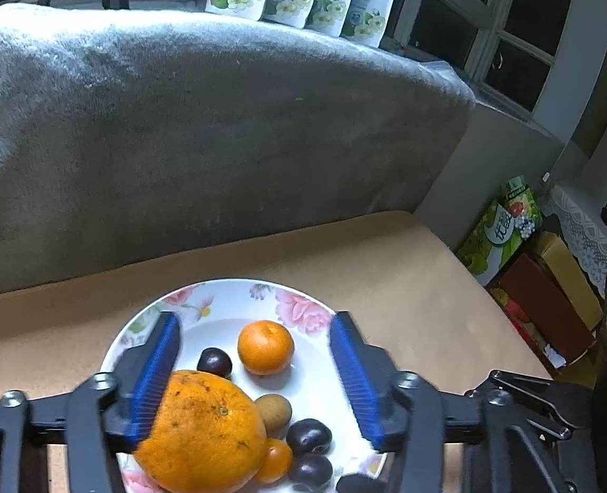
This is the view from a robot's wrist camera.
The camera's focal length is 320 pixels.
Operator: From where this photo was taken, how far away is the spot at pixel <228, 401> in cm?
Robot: Around 14.1 centimeters.
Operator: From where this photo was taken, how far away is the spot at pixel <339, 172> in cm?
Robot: Around 29.1 centimeters.
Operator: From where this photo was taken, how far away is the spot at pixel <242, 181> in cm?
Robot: Around 23.2 centimeters.
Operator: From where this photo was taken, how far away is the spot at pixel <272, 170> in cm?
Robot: Around 24.3 centimeters.
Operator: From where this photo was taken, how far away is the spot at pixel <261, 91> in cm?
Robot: Around 18.9 centimeters.
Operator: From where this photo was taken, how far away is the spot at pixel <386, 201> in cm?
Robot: Around 37.9 centimeters.
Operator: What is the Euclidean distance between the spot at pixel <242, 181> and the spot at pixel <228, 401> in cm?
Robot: Around 15.4 centimeters.
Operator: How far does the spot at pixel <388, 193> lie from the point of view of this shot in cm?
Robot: Around 36.6 centimeters.
